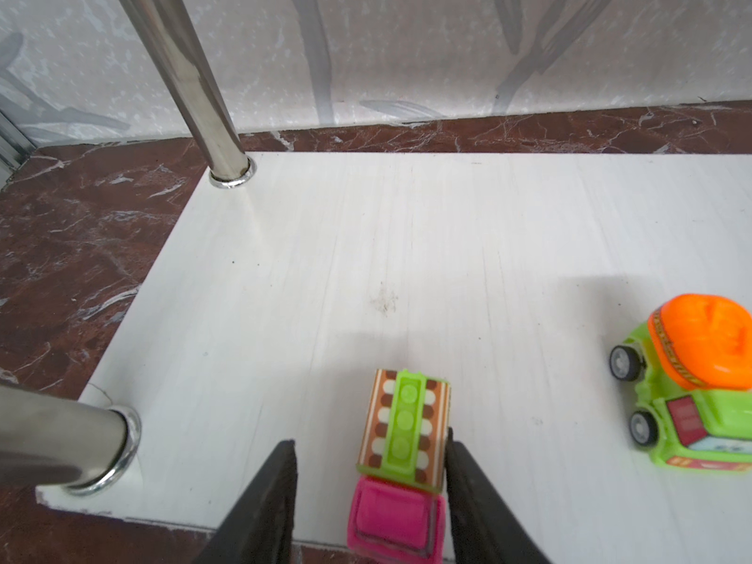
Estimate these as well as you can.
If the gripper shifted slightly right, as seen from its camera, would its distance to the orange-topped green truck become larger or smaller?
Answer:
smaller
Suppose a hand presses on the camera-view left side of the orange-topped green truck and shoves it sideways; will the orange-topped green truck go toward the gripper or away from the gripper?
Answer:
away from the gripper
